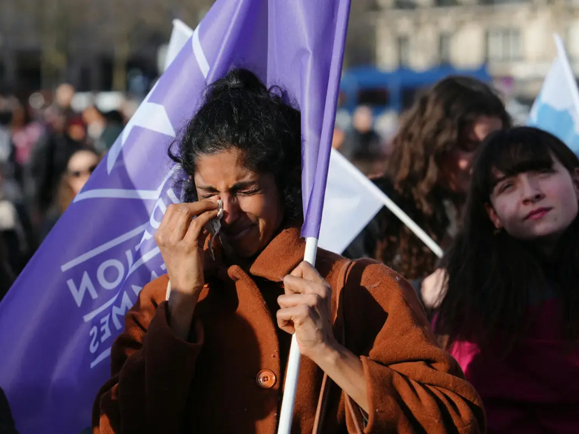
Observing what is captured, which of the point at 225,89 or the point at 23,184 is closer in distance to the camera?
the point at 225,89

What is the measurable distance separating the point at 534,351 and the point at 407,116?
1.85 m

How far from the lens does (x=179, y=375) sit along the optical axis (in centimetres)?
230

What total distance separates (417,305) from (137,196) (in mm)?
1270

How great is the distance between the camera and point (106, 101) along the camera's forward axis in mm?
25820

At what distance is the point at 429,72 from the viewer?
29.4 m

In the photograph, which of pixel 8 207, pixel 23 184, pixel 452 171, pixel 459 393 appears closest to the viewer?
pixel 459 393

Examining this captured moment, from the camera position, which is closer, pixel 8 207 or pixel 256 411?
pixel 256 411

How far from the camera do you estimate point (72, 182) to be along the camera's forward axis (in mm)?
6368

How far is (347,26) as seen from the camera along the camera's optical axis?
8.42 feet

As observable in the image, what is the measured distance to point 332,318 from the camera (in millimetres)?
2370

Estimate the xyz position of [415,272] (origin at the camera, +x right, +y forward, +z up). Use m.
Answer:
(0.56, 4.24, -0.25)

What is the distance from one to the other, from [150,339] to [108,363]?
93cm

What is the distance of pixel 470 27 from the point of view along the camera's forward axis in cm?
6024

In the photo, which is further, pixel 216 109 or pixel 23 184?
pixel 23 184

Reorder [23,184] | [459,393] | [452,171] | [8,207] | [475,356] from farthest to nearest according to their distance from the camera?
1. [23,184]
2. [8,207]
3. [452,171]
4. [475,356]
5. [459,393]

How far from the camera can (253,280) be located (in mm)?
2441

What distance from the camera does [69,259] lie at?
125 inches

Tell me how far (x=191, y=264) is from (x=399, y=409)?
2.00 ft

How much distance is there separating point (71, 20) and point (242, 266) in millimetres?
41121

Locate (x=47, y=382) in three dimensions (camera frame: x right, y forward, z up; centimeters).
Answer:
(-80, 315, -55)

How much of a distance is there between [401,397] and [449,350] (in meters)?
0.92

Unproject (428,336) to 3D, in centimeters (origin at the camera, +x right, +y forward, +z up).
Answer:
(34, 231, -29)
